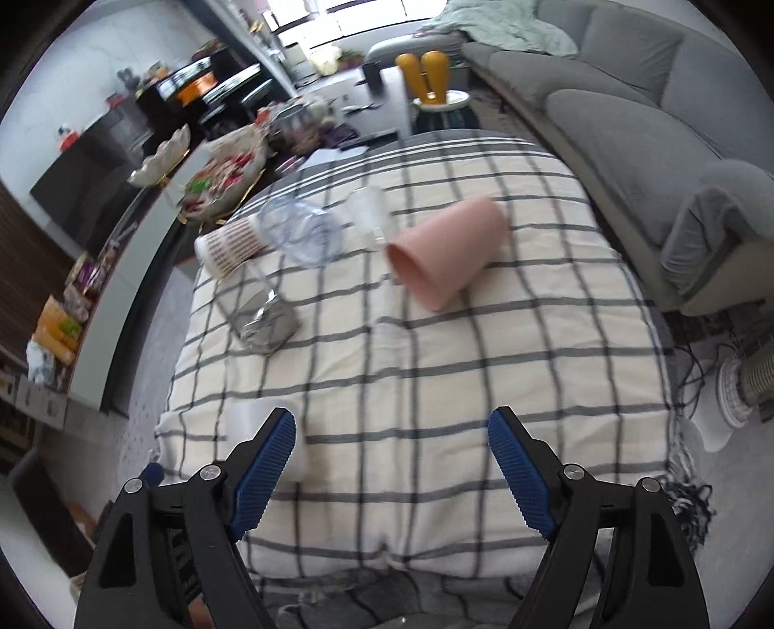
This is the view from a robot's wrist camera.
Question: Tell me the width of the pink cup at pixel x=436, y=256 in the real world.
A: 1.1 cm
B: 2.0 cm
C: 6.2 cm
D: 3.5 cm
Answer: C

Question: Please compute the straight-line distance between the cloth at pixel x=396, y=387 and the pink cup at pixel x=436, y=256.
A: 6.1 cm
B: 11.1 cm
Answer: B

